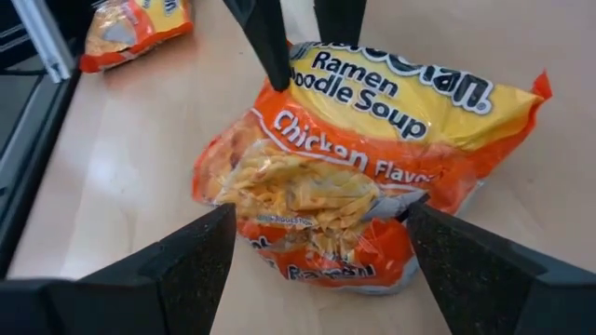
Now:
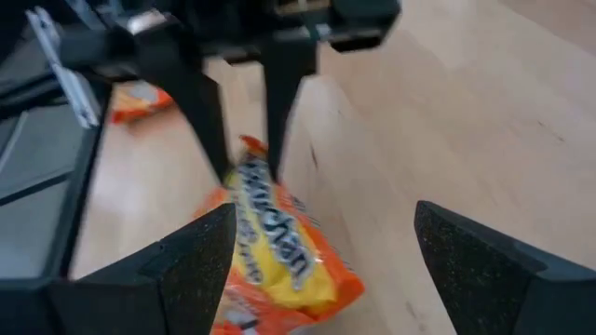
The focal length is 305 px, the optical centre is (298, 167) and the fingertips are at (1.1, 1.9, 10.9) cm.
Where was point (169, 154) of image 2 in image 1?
[154, 109]
